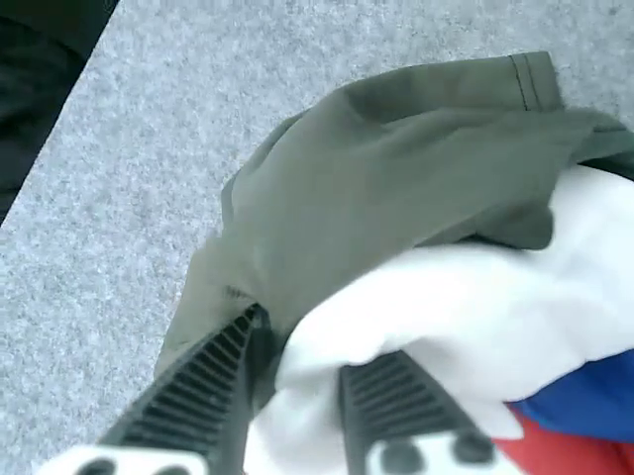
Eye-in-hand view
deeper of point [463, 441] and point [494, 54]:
point [494, 54]
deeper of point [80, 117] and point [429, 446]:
point [80, 117]
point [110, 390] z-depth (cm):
30
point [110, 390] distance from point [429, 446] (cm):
28
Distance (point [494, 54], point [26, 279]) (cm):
35
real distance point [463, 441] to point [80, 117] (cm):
35
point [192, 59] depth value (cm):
32
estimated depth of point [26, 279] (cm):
32
